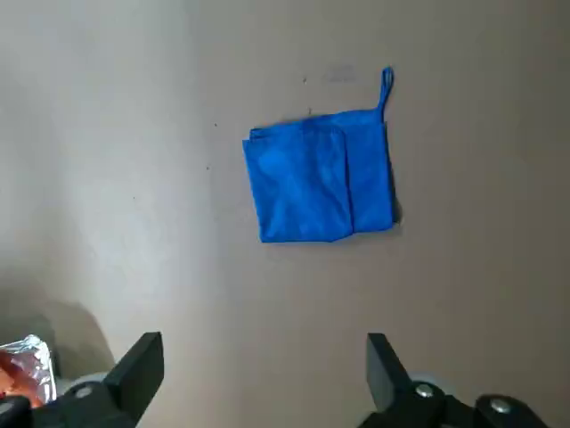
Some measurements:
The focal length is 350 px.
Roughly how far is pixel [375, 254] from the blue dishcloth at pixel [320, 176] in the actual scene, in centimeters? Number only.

12.4

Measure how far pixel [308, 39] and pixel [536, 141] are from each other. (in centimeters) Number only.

27.9

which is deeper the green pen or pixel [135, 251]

Not in this picture.

